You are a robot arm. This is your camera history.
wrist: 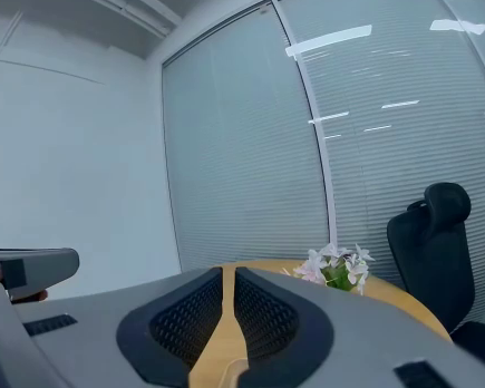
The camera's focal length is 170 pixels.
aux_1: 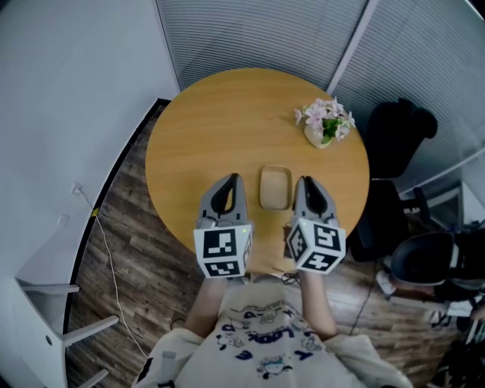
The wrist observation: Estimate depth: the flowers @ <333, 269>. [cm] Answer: 37.8
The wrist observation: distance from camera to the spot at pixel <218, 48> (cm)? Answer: 89.0
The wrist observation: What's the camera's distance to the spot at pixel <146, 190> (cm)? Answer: 107.6
